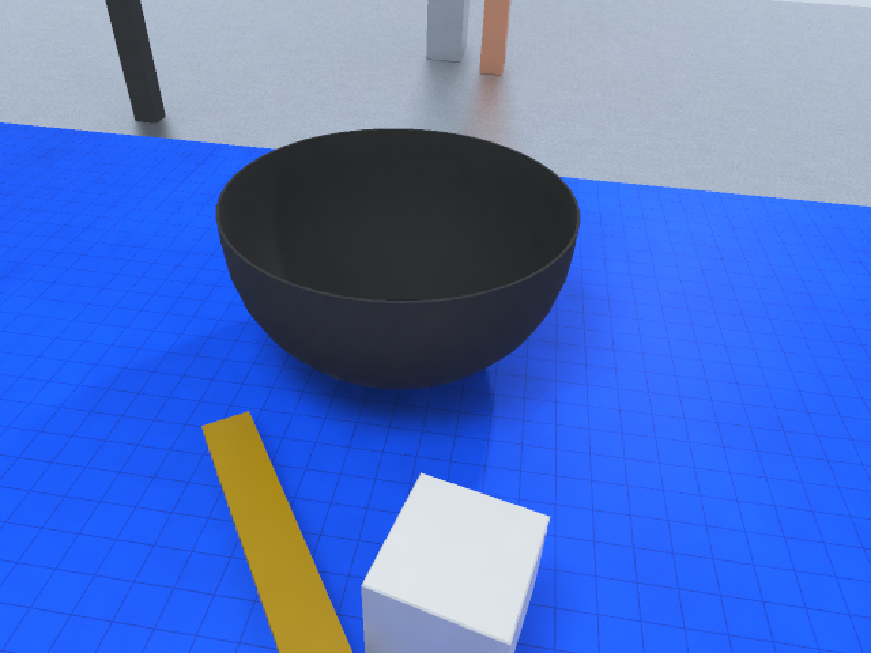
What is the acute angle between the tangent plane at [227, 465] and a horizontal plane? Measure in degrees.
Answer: ~0 deg
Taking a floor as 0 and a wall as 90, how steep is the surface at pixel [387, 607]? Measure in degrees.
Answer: ~90 deg
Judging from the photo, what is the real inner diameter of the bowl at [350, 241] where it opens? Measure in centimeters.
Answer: ~17 centimetres
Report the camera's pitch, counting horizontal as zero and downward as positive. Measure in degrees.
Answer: ~38 deg
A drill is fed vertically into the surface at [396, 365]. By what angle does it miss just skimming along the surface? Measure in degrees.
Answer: ~15 deg
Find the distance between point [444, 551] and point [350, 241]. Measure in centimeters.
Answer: ~23 centimetres
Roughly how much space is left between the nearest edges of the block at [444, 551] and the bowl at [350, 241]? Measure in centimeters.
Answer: ~5 centimetres
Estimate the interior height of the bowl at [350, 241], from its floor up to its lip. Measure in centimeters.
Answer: ~9 centimetres
